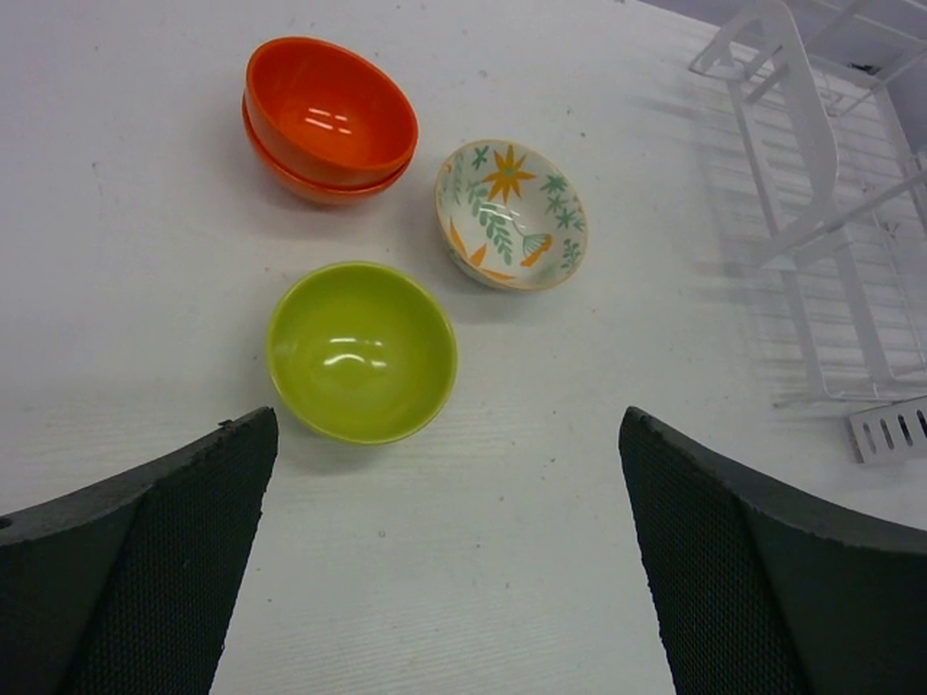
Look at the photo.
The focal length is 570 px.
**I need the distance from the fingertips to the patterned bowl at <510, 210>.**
0.339 m.

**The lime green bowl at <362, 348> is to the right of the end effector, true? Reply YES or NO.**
NO.

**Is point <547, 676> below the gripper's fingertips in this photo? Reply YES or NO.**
YES.

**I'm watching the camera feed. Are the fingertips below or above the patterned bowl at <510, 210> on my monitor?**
Below.

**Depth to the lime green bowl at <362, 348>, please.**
0.360 m.

